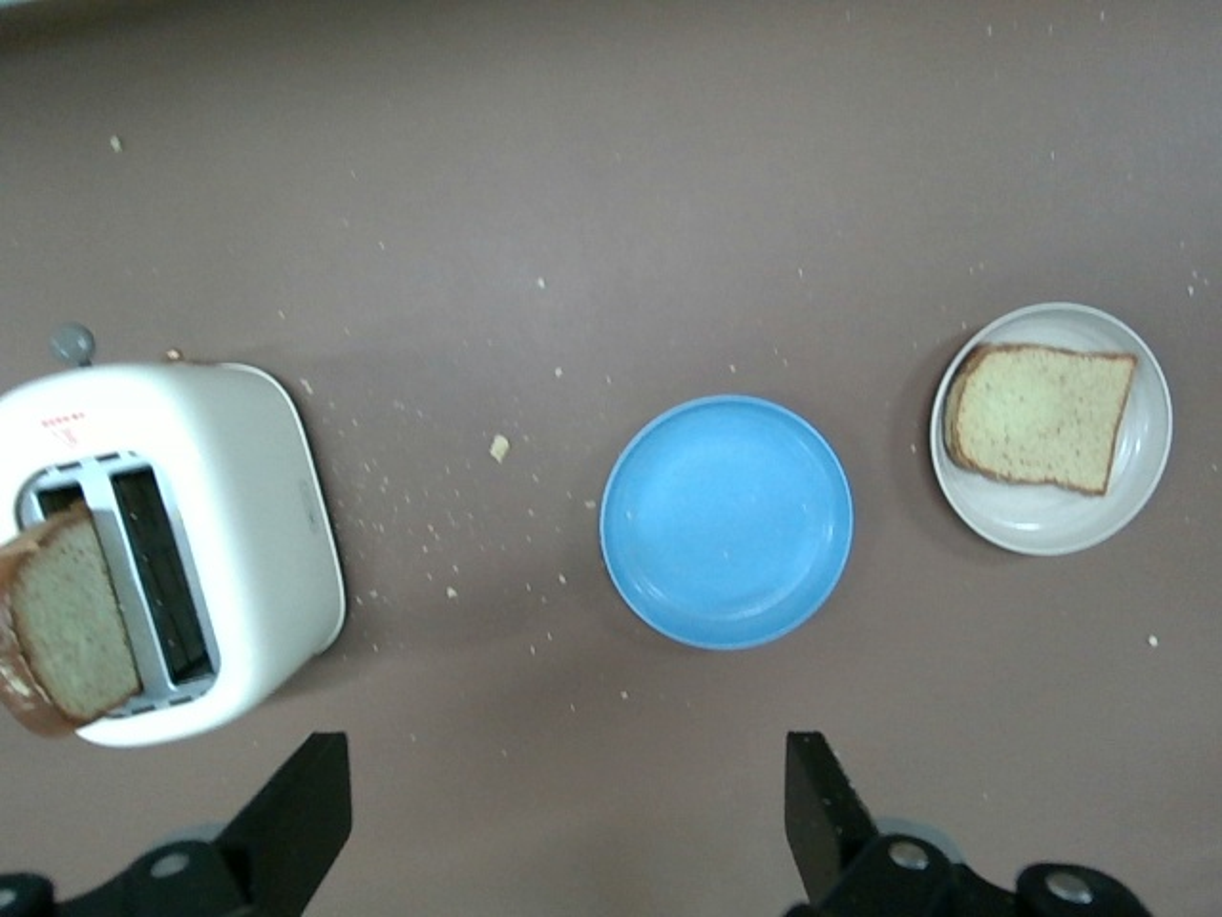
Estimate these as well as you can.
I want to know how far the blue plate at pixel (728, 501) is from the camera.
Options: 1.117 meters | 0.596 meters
0.596 meters

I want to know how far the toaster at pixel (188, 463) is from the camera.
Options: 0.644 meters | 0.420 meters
0.420 meters

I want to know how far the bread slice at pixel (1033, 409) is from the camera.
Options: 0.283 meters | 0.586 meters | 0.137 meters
0.586 meters

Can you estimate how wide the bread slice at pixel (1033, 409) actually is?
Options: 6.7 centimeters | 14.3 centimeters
14.3 centimeters

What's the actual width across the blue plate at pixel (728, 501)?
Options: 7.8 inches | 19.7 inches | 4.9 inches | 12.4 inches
7.8 inches

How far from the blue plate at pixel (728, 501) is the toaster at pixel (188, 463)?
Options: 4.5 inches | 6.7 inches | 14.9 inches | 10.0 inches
14.9 inches

